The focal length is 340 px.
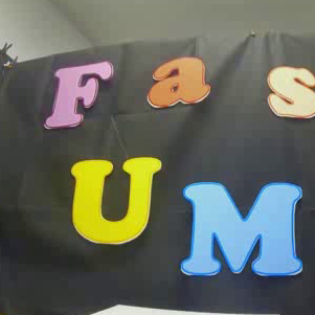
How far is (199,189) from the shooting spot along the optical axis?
3.352 ft

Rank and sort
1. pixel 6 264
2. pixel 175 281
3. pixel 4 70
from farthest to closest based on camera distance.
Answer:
1. pixel 4 70
2. pixel 6 264
3. pixel 175 281

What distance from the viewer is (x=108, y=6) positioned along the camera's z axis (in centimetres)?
258.7

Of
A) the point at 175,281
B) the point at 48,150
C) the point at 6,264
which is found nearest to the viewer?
the point at 175,281

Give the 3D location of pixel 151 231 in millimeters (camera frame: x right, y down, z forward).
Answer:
(-21, 254, 1006)

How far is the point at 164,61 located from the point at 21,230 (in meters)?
0.884

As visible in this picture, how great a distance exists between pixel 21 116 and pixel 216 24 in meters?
1.907

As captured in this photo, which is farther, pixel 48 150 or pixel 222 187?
pixel 48 150

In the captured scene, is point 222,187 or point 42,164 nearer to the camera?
point 222,187

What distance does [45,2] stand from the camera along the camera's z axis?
8.010ft

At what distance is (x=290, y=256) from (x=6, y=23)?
91.18 inches

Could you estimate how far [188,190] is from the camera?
1030mm

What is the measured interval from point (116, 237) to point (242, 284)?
1.358 feet

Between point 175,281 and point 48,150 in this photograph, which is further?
point 48,150

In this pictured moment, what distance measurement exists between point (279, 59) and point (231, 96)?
266mm

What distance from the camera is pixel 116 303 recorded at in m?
0.935

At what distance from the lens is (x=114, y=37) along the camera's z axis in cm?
293.1

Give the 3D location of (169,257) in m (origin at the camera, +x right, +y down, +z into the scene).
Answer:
(0.030, 0.333, 0.957)

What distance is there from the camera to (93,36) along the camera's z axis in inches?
116.35

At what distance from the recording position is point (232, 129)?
108.4cm

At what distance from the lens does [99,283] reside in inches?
38.39

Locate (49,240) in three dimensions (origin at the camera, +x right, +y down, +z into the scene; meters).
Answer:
(-0.364, 0.301, 1.069)

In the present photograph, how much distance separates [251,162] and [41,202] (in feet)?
2.364
